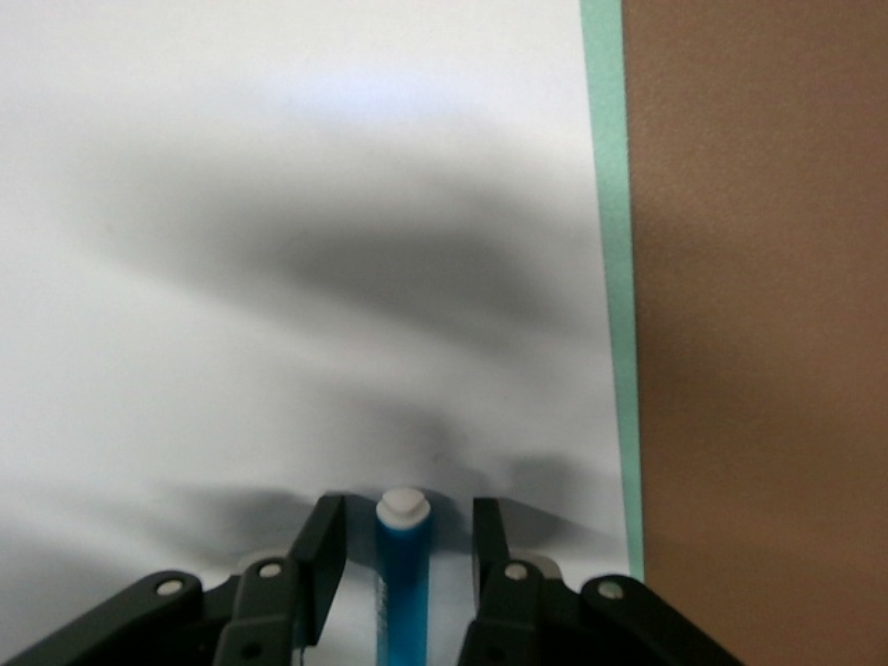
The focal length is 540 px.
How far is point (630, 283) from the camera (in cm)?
14.3
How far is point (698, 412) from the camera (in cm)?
15.4
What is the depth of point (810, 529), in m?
0.165
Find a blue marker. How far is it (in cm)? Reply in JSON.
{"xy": [403, 512], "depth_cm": 14.8}
